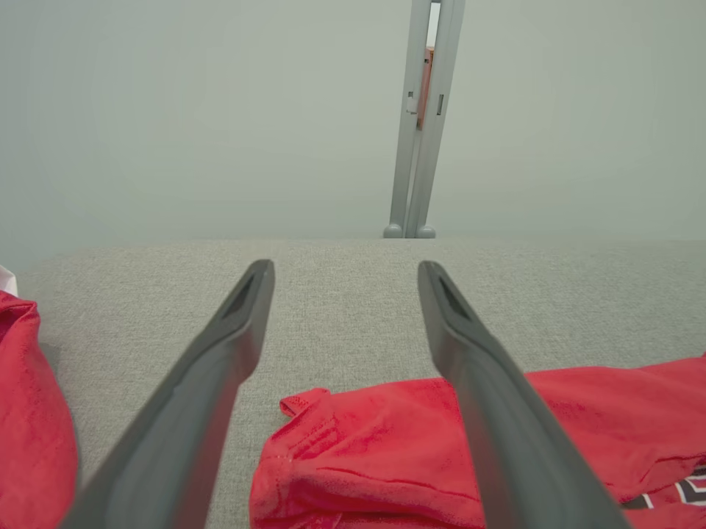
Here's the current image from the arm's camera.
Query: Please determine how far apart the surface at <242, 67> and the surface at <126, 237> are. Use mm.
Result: 428 mm
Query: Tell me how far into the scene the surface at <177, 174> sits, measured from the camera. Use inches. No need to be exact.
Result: 26 in
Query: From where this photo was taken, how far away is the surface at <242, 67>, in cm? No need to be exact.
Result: 58 cm
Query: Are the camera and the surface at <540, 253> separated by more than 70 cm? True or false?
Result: False
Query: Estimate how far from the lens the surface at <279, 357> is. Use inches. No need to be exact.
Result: 11 in
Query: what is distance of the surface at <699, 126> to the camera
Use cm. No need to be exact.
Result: 70 cm
